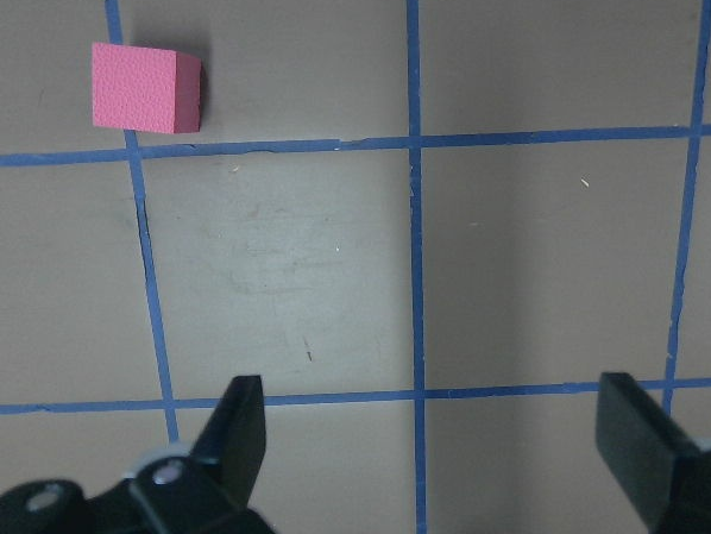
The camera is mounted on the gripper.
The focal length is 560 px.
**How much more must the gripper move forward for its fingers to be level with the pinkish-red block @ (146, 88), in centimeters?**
~26.8 centimetres

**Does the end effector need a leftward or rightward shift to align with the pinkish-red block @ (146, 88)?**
Left

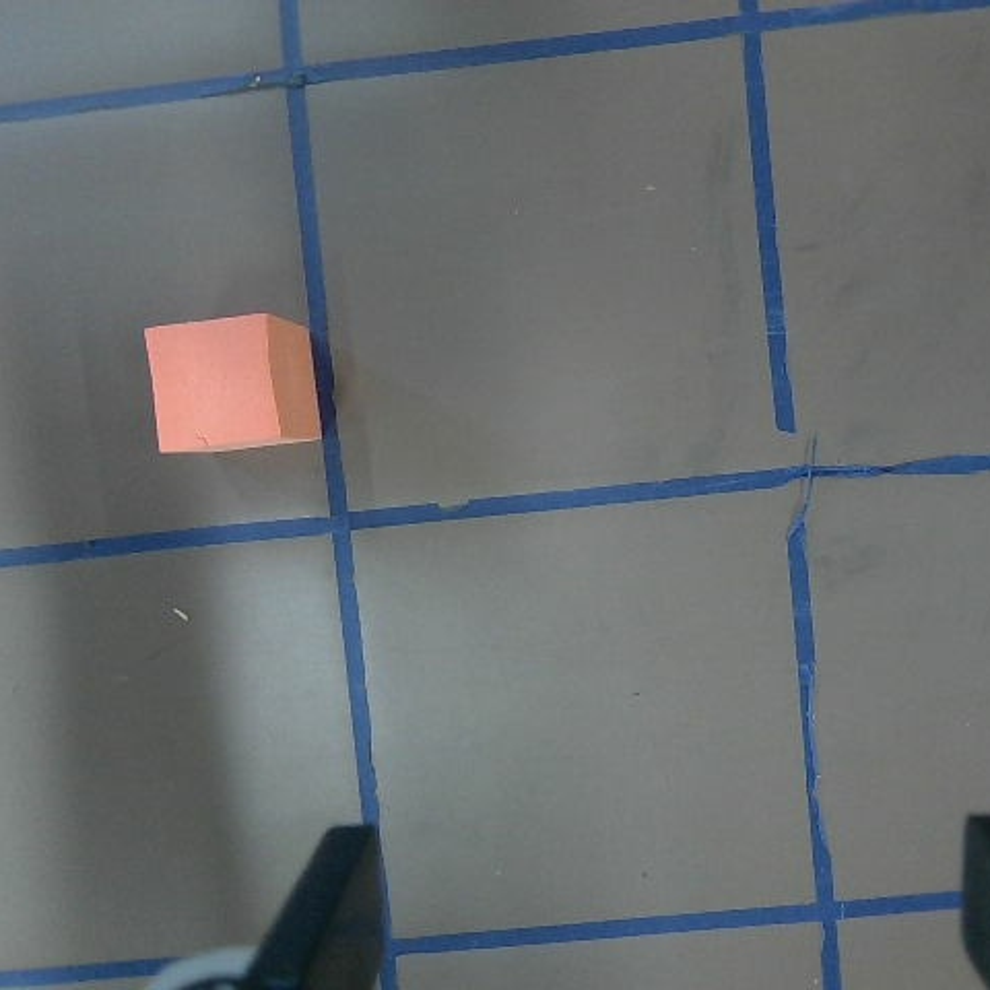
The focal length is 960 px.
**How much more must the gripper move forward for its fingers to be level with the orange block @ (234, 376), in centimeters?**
~30.1 centimetres

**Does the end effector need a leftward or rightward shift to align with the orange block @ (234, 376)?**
Left

